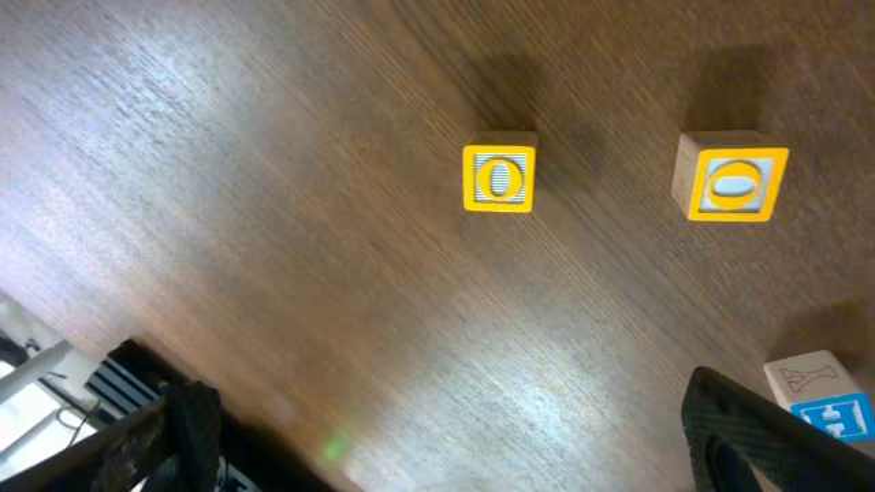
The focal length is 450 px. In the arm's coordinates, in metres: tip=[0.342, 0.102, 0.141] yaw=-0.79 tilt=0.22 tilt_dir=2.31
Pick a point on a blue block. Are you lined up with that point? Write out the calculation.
Blue block: pixel (840, 416)
Going straight down, the gripper lands at: (496, 209)
Gap right in the picture ≈ 0.167 m
Gap up in the picture ≈ -0.088 m
Picture right, in the arm's axes = (cos(yaw), sin(yaw)) = (cos(-0.79), sin(-0.79)) = (0.704, -0.710)
Picture up, in the arm's axes = (-sin(yaw), cos(yaw)) = (0.710, 0.704)
Move = gap right × picture right + gap up × picture up = 0.167 × (0.704, -0.710) + (-0.088) × (0.710, 0.704) = (0.055, -0.181) m
Goal = tip + move = (0.342, 0.102) + (0.055, -0.181) = (0.397, -0.079) m
Length of the move = √(0.055² + (-0.181)²) = 0.189 m
Lined up (within 0.02 m)? 0.189 ≥ 0.02, so no
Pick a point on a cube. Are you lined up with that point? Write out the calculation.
Cube: pixel (815, 390)
Going straight down, the gripper lands at: (496, 209)
Gap right in the picture ≈ 0.158 m
Gap up in the picture ≈ -0.081 m
Picture right, in the arm's axes = (cos(yaw), sin(yaw)) = (cos(-0.79), sin(-0.79)) = (0.704, -0.710)
Picture up, in the arm's axes = (-sin(yaw), cos(yaw)) = (0.710, 0.704)
Move = gap right × picture right + gap up × picture up = 0.158 × (0.704, -0.710) + (-0.081) × (0.710, 0.704) = (0.054, -0.169) m
Goal = tip + move = (0.342, 0.102) + (0.054, -0.169) = (0.396, -0.067) m
Length of the move = √(0.054² + (-0.169)²) = 0.177 m
Lined up (within 0.02 m)? 0.177 ≥ 0.02, so no
